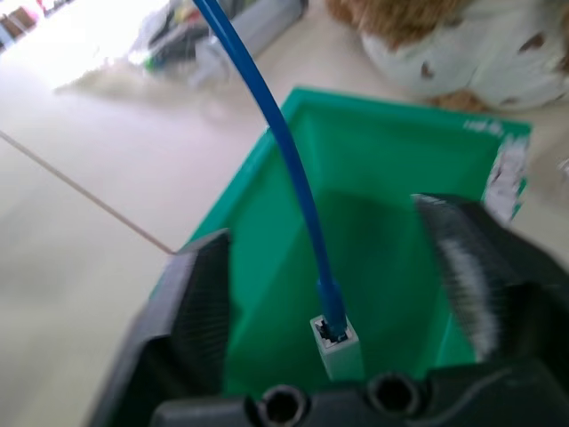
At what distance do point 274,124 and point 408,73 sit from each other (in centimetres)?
16.1

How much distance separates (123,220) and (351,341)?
212mm

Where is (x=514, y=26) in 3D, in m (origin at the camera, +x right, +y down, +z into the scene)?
(0.122, -0.097, 0.180)

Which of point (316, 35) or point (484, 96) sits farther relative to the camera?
point (316, 35)

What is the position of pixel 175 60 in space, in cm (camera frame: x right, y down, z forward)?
(-10.3, -15.1, 34.3)

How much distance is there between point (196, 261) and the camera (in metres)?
0.079

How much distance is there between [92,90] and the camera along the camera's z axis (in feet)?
1.254

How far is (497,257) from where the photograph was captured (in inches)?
2.60

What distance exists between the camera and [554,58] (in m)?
0.186

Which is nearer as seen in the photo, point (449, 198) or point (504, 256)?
point (504, 256)

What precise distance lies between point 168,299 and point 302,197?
2.08 inches

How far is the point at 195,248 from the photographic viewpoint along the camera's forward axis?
0.085m

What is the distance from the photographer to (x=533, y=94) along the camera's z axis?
0.669 ft

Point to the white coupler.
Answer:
[340, 350]

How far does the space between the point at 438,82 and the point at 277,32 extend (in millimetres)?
209

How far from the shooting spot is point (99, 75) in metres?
0.397

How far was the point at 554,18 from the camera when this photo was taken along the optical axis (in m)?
0.177

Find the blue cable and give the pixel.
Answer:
(284, 151)

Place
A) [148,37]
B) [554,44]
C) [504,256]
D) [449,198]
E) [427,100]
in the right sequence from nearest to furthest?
[504,256]
[449,198]
[554,44]
[427,100]
[148,37]
